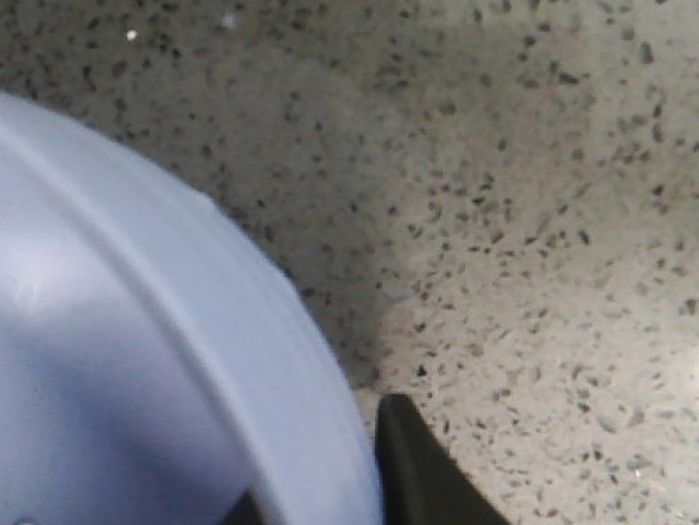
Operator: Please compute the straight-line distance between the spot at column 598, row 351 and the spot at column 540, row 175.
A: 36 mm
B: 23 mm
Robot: A
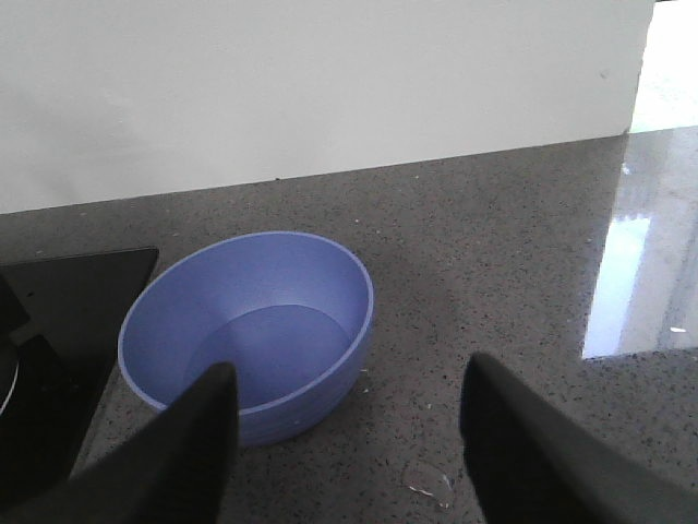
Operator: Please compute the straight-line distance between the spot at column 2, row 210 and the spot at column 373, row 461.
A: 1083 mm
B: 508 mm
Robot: B
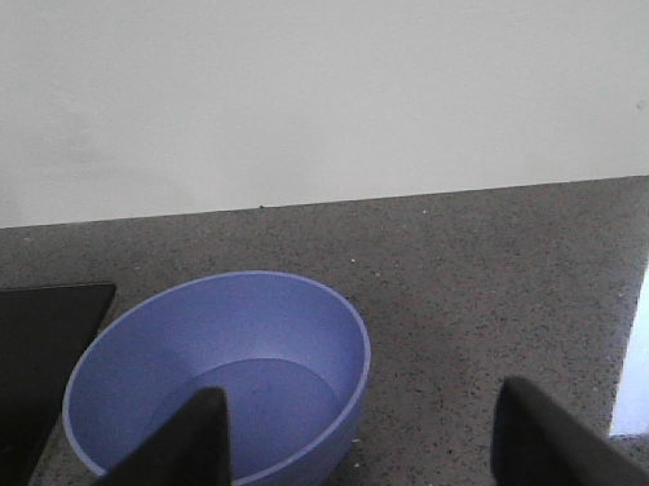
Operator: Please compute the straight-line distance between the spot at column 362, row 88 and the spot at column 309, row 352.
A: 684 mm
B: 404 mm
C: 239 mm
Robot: C
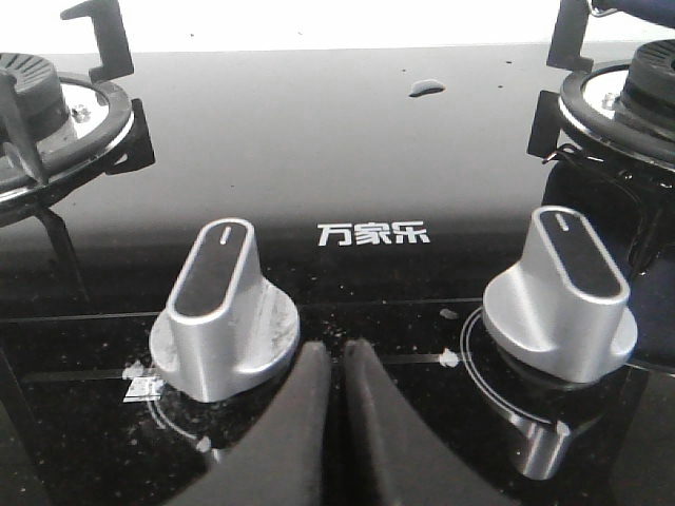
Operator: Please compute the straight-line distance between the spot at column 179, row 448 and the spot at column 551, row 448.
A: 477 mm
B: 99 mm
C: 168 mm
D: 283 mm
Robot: B
